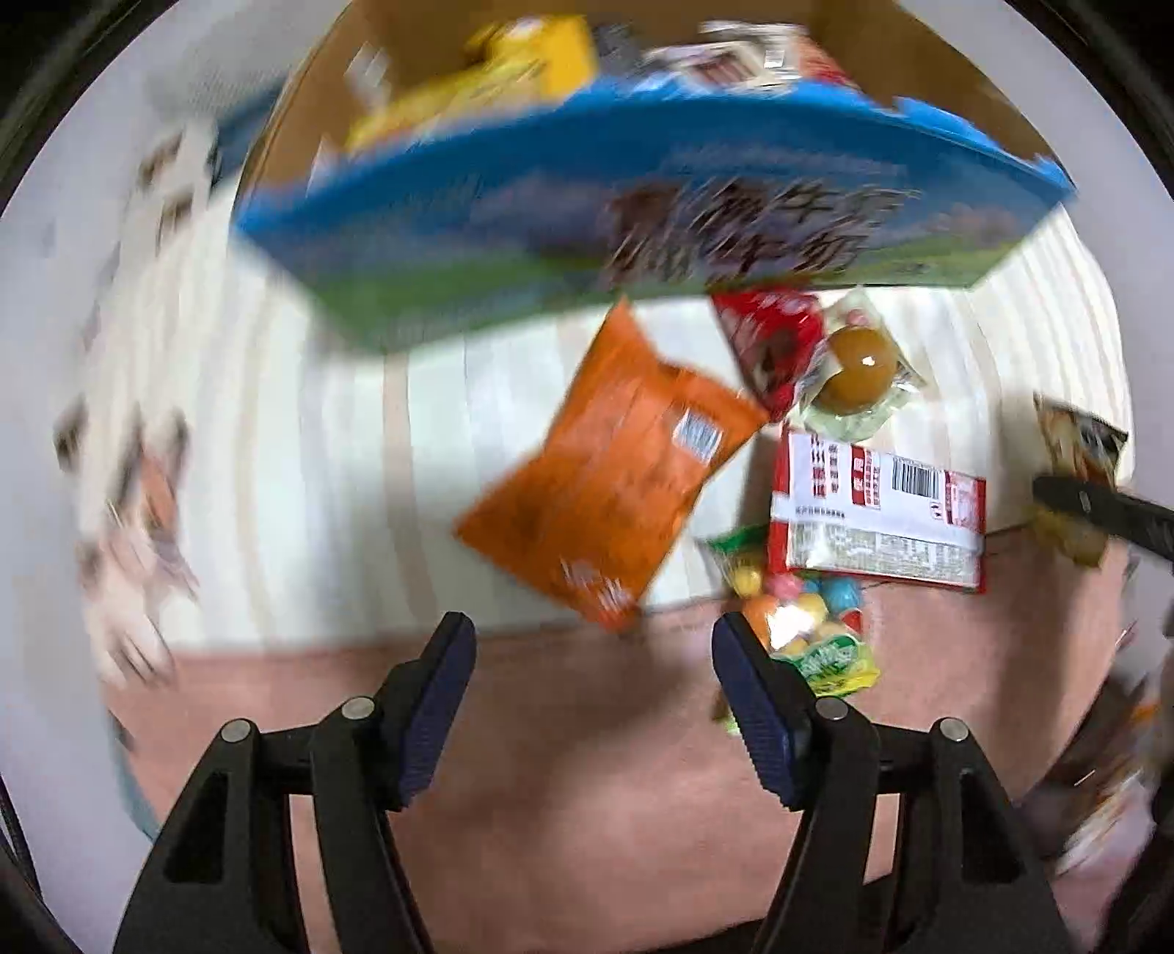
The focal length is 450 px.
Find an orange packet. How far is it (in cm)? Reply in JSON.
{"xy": [588, 518], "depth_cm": 18.7}
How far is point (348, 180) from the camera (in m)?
0.075
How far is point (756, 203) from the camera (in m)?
0.115
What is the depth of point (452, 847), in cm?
19.0
